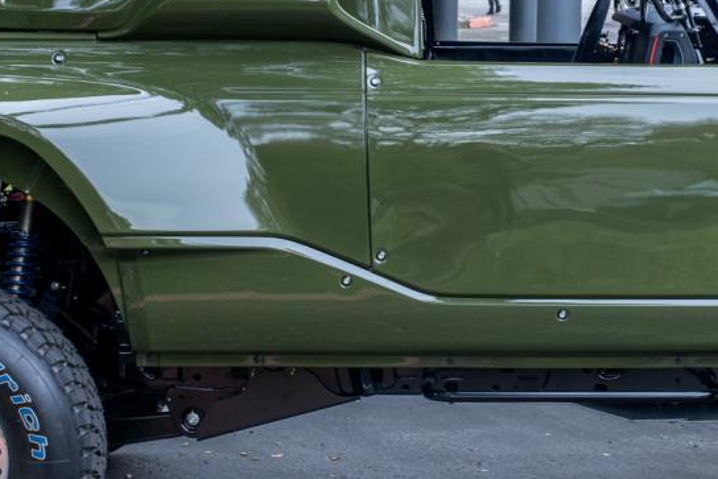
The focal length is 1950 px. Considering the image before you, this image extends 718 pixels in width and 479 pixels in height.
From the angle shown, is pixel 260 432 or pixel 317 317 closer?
pixel 317 317

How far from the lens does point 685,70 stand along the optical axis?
217 inches

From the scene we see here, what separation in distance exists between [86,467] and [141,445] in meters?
2.24

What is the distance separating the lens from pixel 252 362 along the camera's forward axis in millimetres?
5612

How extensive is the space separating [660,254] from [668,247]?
0.10 ft

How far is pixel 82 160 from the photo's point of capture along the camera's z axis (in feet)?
17.9

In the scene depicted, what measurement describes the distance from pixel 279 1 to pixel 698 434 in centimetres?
312

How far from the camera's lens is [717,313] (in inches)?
215

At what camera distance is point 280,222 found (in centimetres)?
547

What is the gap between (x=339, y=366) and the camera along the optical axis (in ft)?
18.4

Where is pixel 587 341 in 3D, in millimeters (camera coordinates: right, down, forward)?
(646, 287, 5493)

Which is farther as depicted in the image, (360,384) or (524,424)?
(524,424)

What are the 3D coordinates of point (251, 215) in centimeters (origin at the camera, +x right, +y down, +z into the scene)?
(-30, -7, 546)

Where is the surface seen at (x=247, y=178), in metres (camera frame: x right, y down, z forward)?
(-0.31, -0.17, 5.46)

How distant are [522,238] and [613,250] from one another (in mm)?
259

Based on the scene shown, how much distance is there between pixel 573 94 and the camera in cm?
547

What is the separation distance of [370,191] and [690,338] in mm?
997

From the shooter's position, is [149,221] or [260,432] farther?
[260,432]

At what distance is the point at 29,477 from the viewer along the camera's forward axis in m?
5.49

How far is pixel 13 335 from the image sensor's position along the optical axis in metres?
5.52

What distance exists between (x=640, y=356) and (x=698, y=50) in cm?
93
